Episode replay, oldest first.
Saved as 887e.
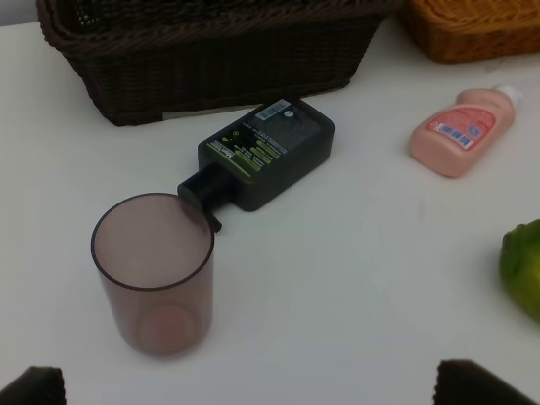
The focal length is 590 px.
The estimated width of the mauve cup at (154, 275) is 6 cm.
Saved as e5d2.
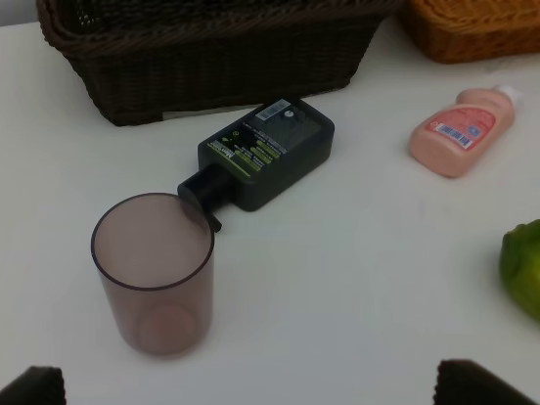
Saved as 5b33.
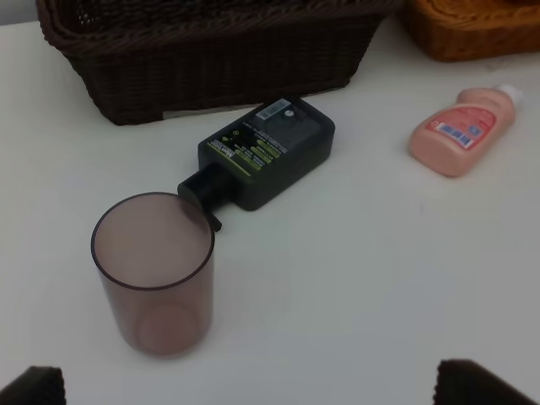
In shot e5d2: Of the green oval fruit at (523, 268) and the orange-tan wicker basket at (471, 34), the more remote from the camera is the orange-tan wicker basket.
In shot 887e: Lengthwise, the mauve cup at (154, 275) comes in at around 11 cm.
